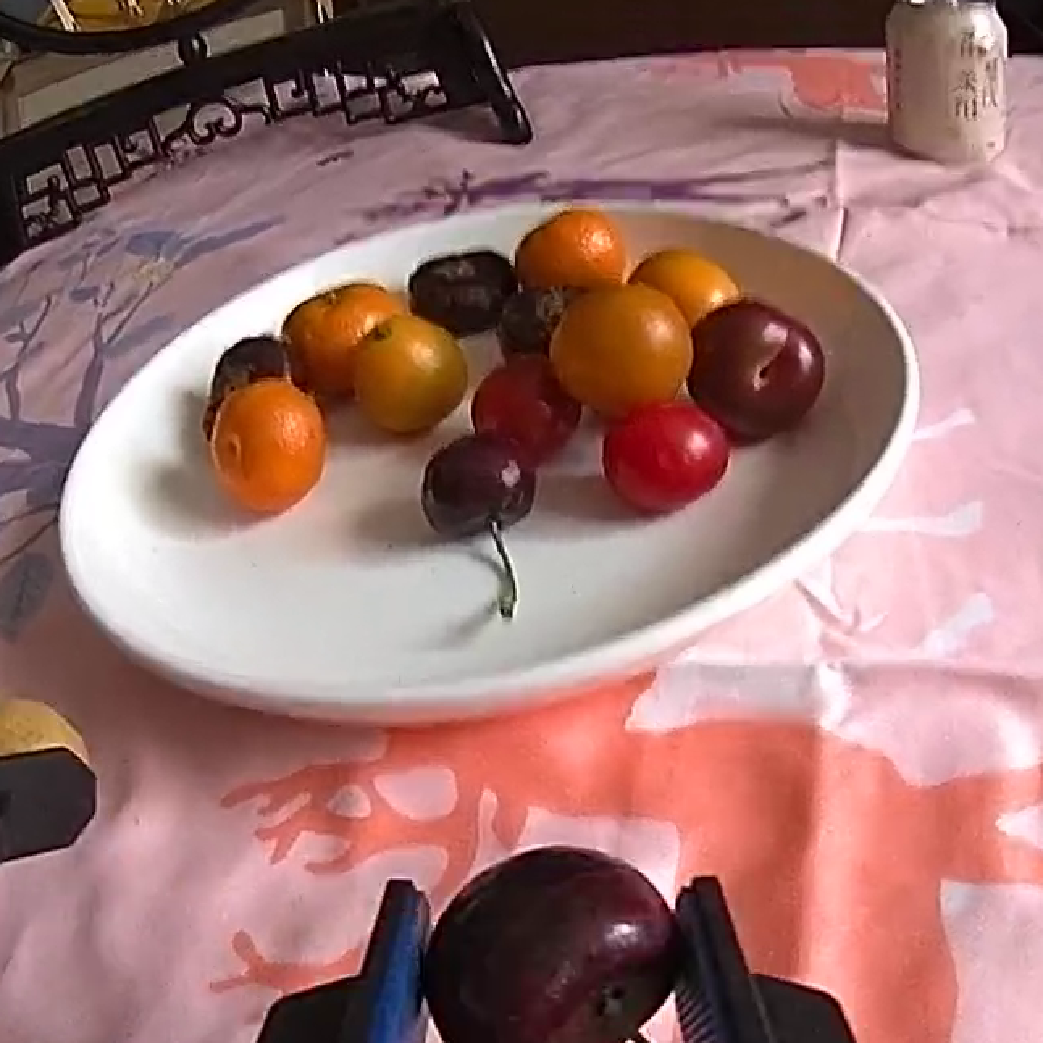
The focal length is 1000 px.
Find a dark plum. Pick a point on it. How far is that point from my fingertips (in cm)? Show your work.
Where the fingertips would meet: at (567, 933), depth ≈ 12.9 cm
Dark plum: at (756, 368), depth ≈ 26.1 cm
Forward = object depth − fingertip depth = 26.1 − 12.9 = 13.2 cm
Right of the fingertips ≈ 5.3 cm
Down from the fingertips ≈ -11.6 cm
Straight-line distance = √(forward² + right² + down²) = √(13.2² + 5.3² + (-11.6)²) = 18.4 cm
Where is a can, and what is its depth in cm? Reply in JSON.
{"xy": [950, 75], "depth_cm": 40.7}
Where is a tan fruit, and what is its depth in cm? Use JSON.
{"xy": [21, 732], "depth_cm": 16.7}
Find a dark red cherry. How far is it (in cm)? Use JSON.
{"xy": [551, 971], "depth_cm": 11.0}
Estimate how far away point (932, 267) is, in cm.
34.8
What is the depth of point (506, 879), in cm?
11.9
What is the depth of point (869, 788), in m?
0.20
